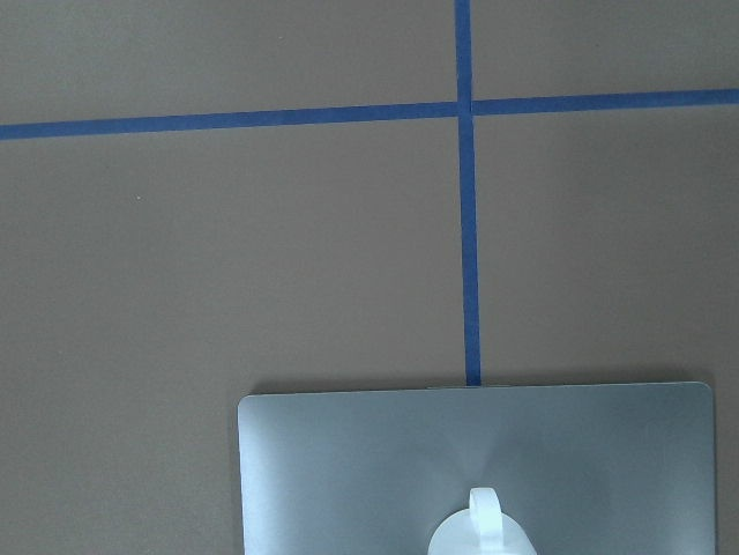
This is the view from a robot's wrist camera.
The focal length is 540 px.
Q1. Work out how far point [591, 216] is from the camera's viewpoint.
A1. Somewhere near 0.345 m.

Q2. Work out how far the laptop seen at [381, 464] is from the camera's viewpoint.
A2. Somewhere near 0.348 m.

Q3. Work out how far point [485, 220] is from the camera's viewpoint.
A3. Somewhere near 0.349 m.

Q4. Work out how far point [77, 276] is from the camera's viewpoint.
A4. Somewhere near 0.365 m.

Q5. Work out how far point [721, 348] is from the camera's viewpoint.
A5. Somewhere near 0.342 m.

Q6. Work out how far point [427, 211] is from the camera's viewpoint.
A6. Somewhere near 0.351 m.

